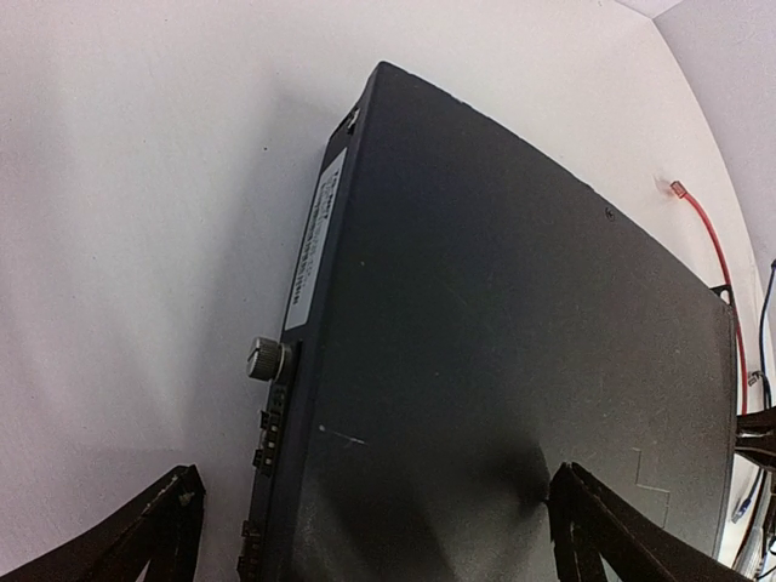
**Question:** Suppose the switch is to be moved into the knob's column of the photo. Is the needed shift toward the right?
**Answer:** no

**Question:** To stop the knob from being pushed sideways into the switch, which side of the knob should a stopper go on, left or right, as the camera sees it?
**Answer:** right

